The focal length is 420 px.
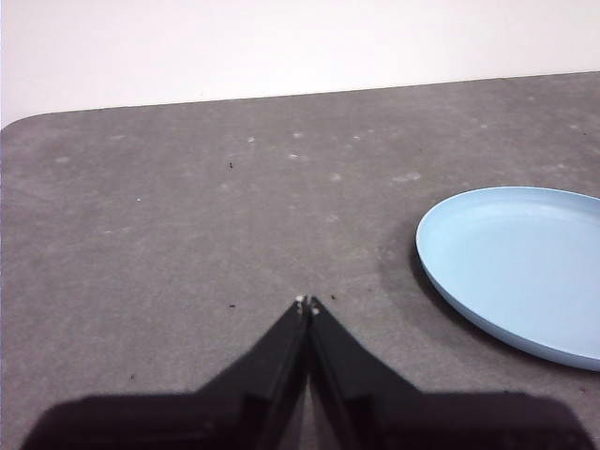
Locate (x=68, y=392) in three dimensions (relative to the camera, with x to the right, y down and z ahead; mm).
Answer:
(-138, 97, 248)

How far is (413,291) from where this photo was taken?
0.313m

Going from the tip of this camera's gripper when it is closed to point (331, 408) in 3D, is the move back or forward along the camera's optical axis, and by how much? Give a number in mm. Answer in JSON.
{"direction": "back", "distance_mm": 47}

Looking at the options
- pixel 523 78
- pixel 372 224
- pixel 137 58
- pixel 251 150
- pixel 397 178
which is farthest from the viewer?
pixel 523 78

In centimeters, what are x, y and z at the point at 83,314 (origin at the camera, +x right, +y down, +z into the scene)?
(-15.7, 6.3, 30.1)

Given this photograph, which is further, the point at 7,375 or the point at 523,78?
the point at 523,78

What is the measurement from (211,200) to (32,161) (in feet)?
0.877

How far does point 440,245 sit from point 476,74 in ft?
1.884

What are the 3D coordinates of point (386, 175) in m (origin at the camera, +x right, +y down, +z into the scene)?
(0.089, -0.056, 0.477)

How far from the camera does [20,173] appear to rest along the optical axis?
504 mm

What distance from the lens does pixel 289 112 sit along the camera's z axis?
0.671m

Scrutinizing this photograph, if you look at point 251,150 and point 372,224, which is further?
point 251,150

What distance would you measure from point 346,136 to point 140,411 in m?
0.550

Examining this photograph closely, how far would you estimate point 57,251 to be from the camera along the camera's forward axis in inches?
14.46

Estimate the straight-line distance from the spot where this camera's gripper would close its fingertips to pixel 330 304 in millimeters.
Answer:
174

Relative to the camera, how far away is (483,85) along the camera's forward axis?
761mm

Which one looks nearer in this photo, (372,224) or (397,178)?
(372,224)

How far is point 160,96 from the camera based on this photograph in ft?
2.347

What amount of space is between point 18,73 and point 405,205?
63.4 centimetres

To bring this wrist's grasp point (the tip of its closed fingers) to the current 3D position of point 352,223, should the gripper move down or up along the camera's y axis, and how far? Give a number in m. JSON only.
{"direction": "up", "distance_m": 0.029}

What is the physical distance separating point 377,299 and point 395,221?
110mm

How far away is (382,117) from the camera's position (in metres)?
0.638

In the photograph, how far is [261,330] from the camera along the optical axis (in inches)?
11.18

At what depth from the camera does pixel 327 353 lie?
0.094m

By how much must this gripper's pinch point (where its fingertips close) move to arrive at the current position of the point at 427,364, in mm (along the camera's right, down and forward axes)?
(73, 57, 125)

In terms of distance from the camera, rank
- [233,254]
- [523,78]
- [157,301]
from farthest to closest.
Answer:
[523,78]
[233,254]
[157,301]

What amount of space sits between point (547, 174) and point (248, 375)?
0.480 m
